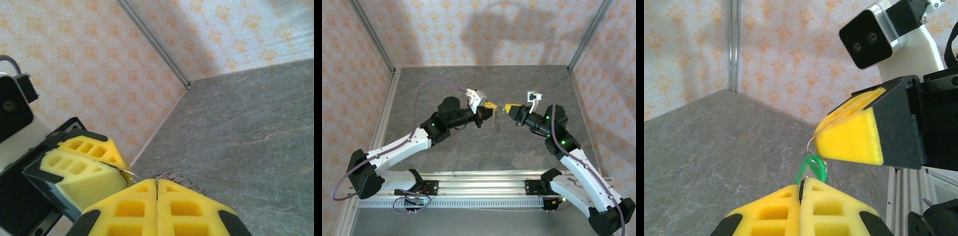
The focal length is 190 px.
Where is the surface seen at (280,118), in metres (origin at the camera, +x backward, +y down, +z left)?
(-0.460, 0.006, -0.295)

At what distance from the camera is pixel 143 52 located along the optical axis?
2.850 ft

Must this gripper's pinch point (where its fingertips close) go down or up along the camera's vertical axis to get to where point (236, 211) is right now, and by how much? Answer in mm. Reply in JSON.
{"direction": "down", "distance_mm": 155}

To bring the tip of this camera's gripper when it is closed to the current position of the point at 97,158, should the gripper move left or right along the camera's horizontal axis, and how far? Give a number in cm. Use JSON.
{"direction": "left", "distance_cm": 4.3}

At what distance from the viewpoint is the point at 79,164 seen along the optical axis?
127 mm

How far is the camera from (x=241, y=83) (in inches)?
26.05

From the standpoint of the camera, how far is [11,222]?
136 millimetres

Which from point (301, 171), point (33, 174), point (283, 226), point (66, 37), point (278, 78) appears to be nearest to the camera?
point (33, 174)

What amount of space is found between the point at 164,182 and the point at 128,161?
31.50 inches

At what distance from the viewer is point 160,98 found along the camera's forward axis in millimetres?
928

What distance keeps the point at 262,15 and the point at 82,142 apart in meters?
0.596

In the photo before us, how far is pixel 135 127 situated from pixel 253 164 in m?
0.546

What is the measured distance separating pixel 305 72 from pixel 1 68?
35.61 inches

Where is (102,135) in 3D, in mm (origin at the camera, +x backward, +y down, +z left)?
(-151, 15, 45)

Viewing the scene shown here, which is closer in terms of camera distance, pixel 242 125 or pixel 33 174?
pixel 33 174

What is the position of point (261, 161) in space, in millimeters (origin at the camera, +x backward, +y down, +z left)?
(-417, 100, -224)

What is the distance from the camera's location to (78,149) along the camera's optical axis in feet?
0.460

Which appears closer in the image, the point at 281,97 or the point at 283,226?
the point at 283,226

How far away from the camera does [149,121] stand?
90.4 cm

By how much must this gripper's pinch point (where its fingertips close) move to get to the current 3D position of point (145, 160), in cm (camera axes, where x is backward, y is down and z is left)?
(-63.1, 13.1, 5.1)

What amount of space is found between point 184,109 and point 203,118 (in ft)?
0.469

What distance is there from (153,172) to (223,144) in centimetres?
25.1

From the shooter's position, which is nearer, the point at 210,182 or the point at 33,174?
the point at 33,174

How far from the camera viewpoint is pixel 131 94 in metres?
0.850

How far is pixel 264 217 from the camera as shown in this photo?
341 millimetres

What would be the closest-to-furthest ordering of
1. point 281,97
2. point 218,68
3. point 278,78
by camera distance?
point 281,97 → point 278,78 → point 218,68

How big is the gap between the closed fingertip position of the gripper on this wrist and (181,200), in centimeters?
2.4
